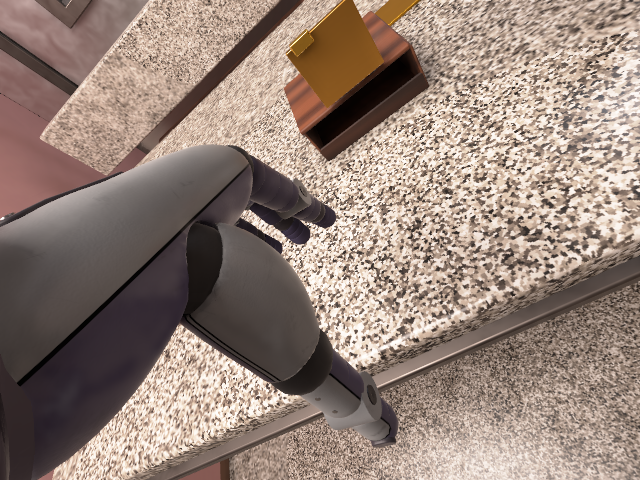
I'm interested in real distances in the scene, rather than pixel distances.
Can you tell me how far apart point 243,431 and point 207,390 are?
75mm

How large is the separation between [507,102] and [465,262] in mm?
202

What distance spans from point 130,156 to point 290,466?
5.695 feet

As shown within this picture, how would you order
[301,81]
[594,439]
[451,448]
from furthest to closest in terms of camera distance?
[451,448]
[594,439]
[301,81]

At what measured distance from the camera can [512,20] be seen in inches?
16.44

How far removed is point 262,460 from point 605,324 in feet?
3.974

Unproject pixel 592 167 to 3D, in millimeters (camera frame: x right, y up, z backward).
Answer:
(246, 65, -287)

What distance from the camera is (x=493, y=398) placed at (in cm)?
89.1

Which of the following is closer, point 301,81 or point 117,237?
point 117,237

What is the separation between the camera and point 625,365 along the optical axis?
30.37 inches

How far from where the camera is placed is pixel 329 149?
1.613 ft

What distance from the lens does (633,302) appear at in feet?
2.664

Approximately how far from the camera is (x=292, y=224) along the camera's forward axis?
21.6cm

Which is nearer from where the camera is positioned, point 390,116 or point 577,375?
point 390,116

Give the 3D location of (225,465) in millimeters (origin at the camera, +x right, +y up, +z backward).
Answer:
(-378, -903, -1273)

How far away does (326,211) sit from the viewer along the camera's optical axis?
8.19 inches

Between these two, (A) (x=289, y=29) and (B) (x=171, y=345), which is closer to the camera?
(B) (x=171, y=345)

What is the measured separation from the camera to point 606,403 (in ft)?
2.500

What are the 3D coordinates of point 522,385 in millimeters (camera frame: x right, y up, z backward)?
(552, -397, -867)

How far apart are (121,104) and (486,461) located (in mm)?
1583

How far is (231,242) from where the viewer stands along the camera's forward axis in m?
0.083

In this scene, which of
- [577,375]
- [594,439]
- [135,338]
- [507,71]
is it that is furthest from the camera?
[577,375]

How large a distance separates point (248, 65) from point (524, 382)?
1179mm
